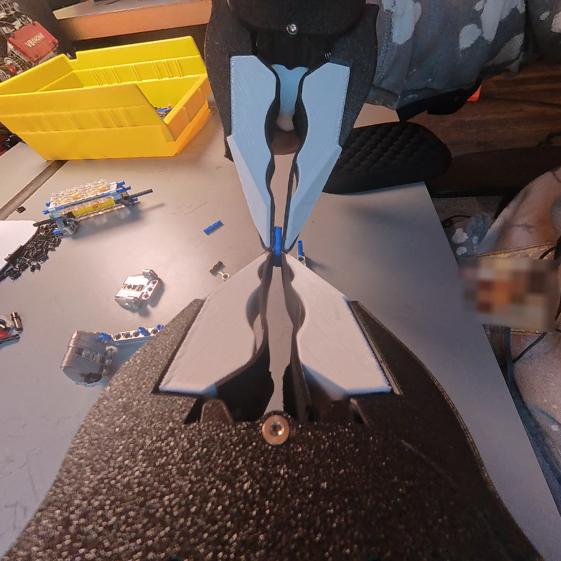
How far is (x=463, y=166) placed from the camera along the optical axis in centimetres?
35.6

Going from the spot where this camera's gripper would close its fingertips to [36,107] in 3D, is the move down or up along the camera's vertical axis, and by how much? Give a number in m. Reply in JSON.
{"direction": "up", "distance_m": 0.239}

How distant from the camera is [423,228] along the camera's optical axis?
252 millimetres

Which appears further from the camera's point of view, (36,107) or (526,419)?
(36,107)

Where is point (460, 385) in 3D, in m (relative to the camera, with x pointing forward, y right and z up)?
(0.166, 0.127, -0.074)

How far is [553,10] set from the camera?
7.79 inches

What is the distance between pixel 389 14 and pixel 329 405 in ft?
0.889

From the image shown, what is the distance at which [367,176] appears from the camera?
11.23 inches

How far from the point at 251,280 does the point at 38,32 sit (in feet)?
2.323

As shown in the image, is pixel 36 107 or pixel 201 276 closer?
pixel 201 276

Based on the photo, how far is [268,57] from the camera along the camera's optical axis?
0.134m

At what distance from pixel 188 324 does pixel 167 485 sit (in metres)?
0.048

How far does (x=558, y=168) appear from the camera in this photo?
0.761ft

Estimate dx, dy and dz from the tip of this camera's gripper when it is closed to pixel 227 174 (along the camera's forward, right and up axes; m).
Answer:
(0.198, -0.079, 0.143)

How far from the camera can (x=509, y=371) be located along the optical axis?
0.172 m

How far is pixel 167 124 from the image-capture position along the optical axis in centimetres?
34.5

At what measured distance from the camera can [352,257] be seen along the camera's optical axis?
240mm

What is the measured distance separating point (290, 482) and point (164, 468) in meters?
0.025

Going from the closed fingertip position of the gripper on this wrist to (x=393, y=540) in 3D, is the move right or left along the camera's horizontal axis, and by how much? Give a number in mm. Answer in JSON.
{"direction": "right", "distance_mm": 18}

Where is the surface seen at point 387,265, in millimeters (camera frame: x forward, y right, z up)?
(231, 105, 15)

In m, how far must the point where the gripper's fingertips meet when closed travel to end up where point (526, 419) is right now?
0.198

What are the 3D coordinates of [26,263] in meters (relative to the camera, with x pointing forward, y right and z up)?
(0.283, -0.305, 0.020)

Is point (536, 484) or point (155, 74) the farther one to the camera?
point (155, 74)

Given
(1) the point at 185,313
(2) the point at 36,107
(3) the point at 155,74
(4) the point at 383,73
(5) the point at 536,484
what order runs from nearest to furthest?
(1) the point at 185,313
(5) the point at 536,484
(4) the point at 383,73
(2) the point at 36,107
(3) the point at 155,74

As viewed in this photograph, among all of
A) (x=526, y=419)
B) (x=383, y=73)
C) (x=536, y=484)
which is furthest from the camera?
(x=383, y=73)

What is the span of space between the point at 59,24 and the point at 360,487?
2.629 ft

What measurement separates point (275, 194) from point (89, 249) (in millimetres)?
242
